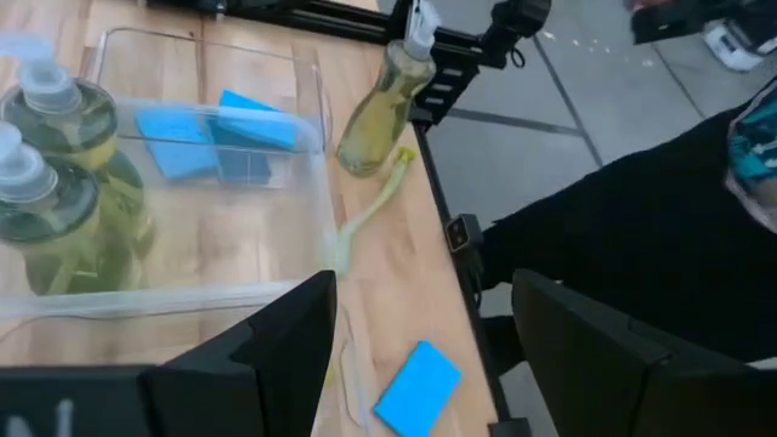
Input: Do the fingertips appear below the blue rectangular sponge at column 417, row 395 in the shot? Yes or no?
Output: No.
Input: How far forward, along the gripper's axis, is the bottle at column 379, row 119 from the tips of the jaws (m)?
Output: I'd say 0.422 metres.
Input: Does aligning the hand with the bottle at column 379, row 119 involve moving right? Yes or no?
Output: No.
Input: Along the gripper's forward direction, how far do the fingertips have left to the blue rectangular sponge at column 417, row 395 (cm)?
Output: Approx. 26.1 centimetres.
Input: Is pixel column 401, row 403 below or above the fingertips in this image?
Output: In the image, pixel column 401, row 403 is below the fingertips.
